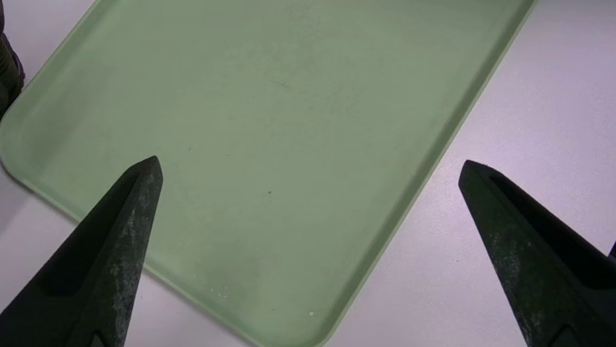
Operator: How far is pixel [280, 10] from the tray seen at [282, 116]? [cm] Digits only.
Robot: 8.3
Operator: From where this photo was taken, how far away is pixel [397, 306]? [cm] Digits only.
Robot: 27.8
Operator: How much distance separates the camera from pixel [397, 213]? [cm] Digits only.
Robot: 28.7
Operator: Quick check: how far is pixel [34, 140] from pixel [69, 280]? [cm] Digits only.
Robot: 25.1
